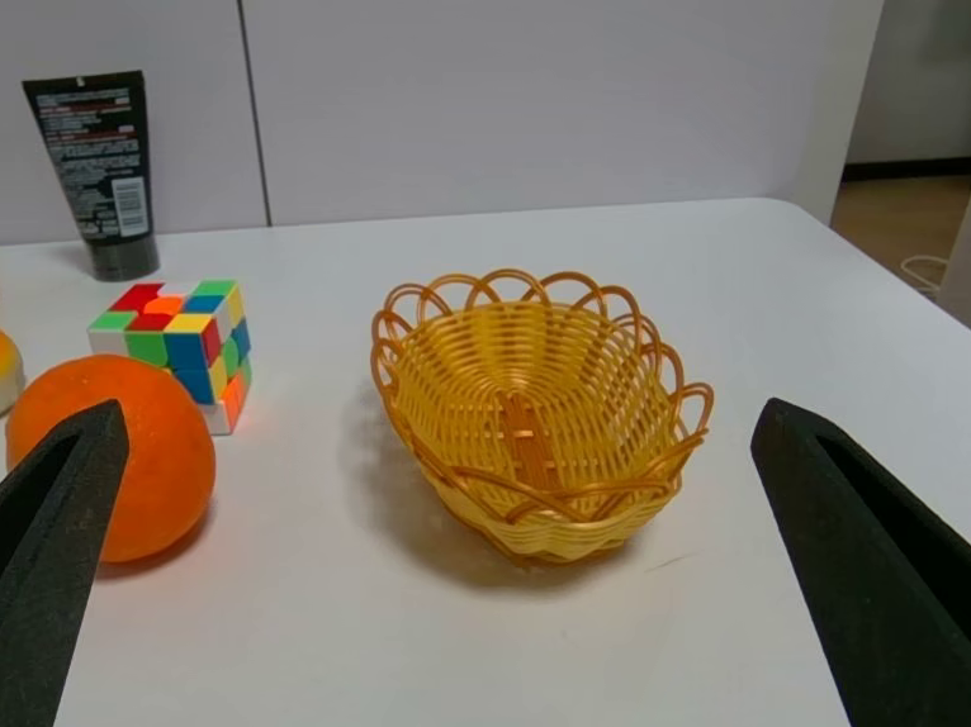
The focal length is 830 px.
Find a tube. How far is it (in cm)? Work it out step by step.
Position in the image: (86, 105)
Edge pixels: (82, 77), (101, 279)
Apparent span = √((101 − 82)² + (279 − 77)²) = 203 px
Physical span ≈ 13.2 cm
Depth = focal length × physical span ÷ apparent span = 830 × 13.2 ÷ 203 = 54.0 cm
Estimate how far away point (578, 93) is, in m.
0.59
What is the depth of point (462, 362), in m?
0.39
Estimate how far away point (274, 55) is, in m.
0.58
